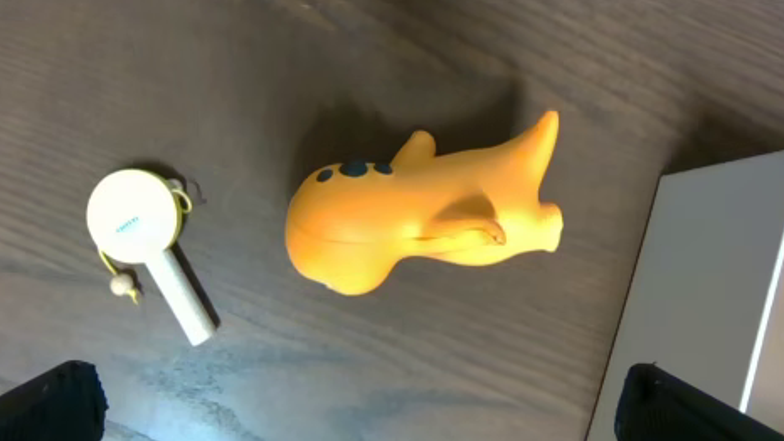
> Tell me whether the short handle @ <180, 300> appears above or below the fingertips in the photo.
Above
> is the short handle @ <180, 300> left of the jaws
Yes
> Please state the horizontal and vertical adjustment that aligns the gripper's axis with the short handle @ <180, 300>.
Left 92 mm, down 106 mm
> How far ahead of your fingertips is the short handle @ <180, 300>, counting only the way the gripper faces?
About 169 mm
